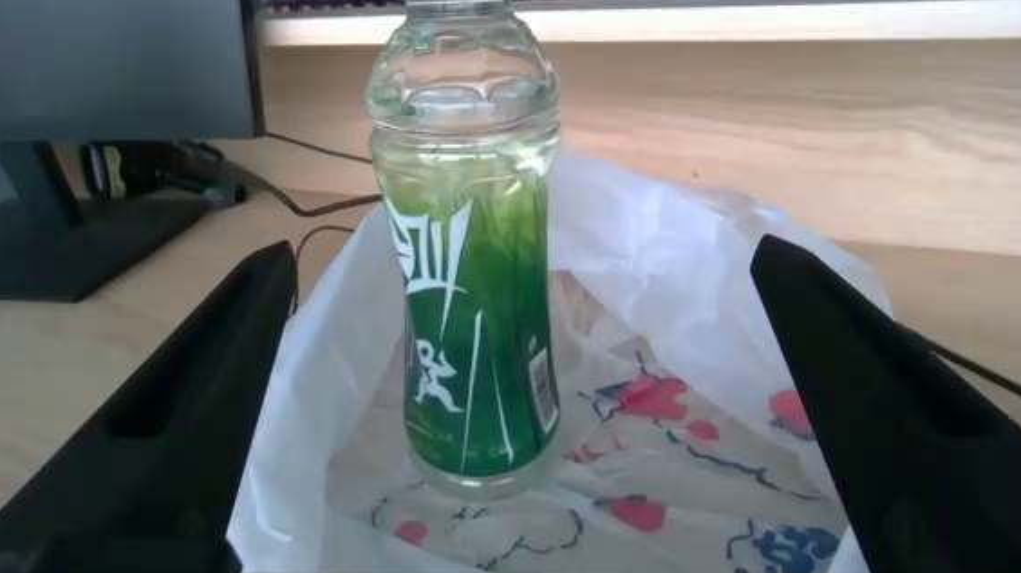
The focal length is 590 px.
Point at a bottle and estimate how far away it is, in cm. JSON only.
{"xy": [467, 246], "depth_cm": 20.4}
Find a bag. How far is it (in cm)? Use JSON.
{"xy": [669, 427], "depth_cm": 29.8}
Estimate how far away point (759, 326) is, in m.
0.298
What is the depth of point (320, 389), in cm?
23.5
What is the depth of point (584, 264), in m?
0.352
